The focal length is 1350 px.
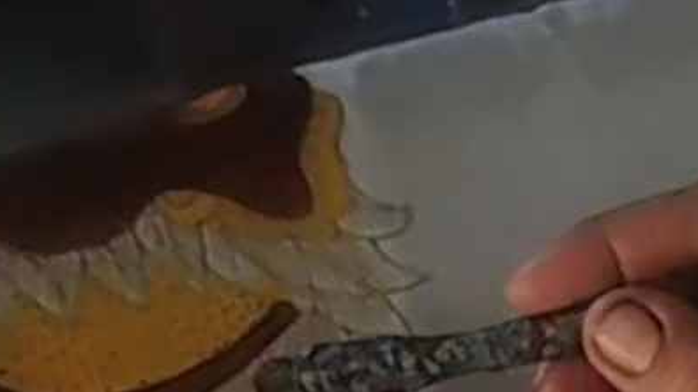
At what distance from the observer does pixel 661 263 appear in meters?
0.298

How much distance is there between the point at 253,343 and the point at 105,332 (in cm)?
4.2

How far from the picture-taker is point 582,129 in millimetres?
485

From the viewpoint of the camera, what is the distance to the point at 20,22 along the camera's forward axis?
7.639 feet

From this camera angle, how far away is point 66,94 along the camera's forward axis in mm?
2330

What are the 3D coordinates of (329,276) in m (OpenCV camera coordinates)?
(-0.006, 0.025, 0.414)

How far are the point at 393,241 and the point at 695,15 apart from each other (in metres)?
0.173

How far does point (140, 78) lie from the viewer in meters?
2.382

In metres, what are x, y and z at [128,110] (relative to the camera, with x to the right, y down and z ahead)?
(-0.376, -0.145, 2.350)

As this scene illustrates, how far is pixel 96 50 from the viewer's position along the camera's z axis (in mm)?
2373

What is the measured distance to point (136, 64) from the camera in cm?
239.1

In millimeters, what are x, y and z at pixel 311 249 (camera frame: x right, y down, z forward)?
(-11, 17, 420)

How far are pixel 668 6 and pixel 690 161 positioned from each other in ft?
0.206

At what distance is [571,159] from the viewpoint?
48.2 centimetres

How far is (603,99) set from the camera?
0.488 meters
